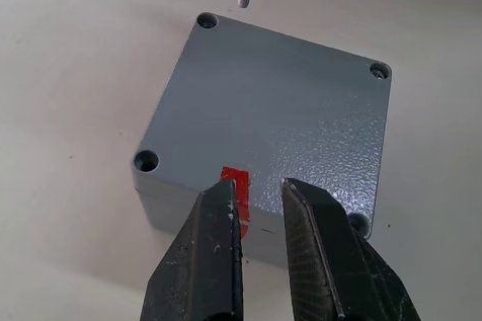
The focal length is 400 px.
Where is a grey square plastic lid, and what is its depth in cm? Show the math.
Pixel: (273, 105)
Edges: (163, 93), (381, 151)
Span in pixels = √((381 − 163)² + (151 − 93)²) = 226 px
Actual span ≈ 7.7 cm
Distance = focal length × actual span / span in pixels = 400 × 7.7 / 226 = 13.6 cm
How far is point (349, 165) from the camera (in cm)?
13.1
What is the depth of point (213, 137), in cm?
13.2
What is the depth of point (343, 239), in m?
0.070
